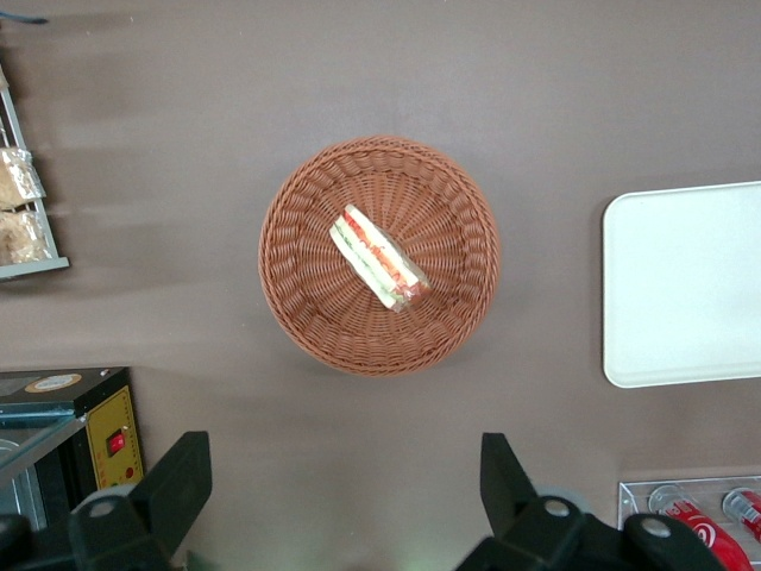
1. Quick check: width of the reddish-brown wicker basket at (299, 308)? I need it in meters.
It measures about 0.292 m.
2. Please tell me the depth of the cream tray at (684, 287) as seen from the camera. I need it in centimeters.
61.8 cm from the camera.
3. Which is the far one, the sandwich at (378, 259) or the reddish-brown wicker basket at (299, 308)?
The reddish-brown wicker basket lies farther out.
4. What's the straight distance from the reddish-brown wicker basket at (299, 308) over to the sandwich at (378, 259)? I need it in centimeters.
Just about 15.0 cm.
